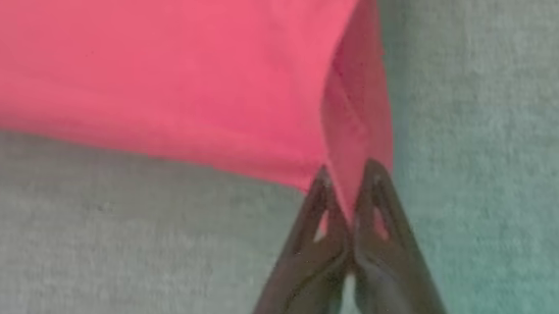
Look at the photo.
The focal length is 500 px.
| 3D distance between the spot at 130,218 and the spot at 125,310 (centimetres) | 2.6 |
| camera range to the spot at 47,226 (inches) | 6.4 |
